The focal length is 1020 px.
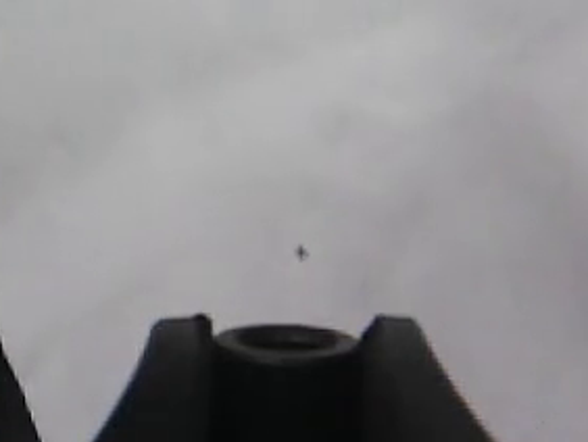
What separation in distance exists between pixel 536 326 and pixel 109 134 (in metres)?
0.193

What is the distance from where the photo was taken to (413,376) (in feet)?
0.322

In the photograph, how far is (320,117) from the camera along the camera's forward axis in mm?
394

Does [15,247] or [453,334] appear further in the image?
[15,247]

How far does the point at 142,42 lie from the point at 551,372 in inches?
8.60

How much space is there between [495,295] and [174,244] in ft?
0.413

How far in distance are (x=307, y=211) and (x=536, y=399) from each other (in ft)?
0.344

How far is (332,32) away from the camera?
1.325 feet

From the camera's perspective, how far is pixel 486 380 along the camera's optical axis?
1.120ft

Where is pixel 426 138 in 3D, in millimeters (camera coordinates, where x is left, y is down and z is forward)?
(-49, -30, 375)

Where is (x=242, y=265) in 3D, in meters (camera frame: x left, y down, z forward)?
(0.019, 0.017, 0.387)

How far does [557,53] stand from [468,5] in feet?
0.133

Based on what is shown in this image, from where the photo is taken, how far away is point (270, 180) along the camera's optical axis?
15.49 inches

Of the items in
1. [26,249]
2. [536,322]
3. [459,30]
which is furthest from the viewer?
[26,249]

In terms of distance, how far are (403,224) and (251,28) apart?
0.111 meters

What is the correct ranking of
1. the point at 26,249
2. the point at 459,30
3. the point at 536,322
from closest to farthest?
1. the point at 536,322
2. the point at 459,30
3. the point at 26,249

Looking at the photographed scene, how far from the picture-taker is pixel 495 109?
368 millimetres

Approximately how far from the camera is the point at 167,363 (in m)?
0.102

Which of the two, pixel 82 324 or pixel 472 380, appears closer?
pixel 472 380

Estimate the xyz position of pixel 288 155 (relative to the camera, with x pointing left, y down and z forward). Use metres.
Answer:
(0.002, -0.025, 0.394)

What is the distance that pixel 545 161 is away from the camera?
0.356m

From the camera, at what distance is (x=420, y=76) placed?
0.383 metres

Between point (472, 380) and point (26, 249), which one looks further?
point (26, 249)
